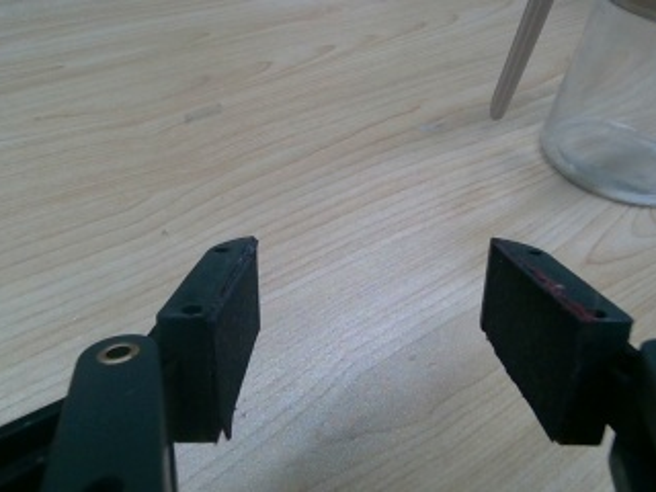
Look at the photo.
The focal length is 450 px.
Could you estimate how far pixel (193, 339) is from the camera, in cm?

about 7.7 cm

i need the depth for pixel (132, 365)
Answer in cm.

about 6.9 cm

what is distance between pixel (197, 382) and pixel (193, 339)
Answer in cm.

about 0.8 cm

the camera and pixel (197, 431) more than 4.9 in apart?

no

